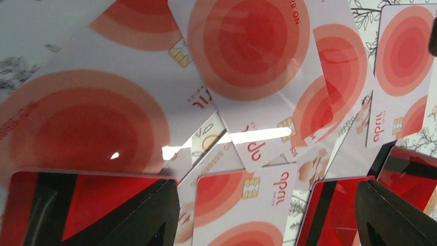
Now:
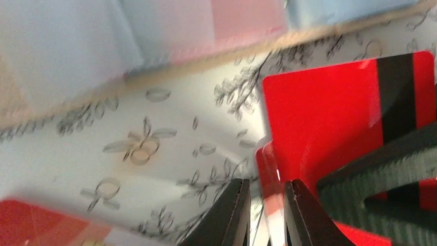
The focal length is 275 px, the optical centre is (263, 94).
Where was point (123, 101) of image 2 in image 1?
out of view
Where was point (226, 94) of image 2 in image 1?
out of view
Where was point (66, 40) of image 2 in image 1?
out of view
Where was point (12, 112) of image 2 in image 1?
out of view
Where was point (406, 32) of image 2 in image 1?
out of view
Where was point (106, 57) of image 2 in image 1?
out of view
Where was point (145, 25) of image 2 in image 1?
out of view
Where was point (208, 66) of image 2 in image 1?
out of view
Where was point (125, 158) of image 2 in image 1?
out of view
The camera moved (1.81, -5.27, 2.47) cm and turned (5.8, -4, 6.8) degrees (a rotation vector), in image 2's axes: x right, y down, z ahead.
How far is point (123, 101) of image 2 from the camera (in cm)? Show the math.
Match in image 1: out of view, so can't triangulate
Depth ≈ 7.8 cm
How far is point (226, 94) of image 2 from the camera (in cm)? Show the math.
Match in image 1: out of view, so can't triangulate
Depth ≈ 9.0 cm
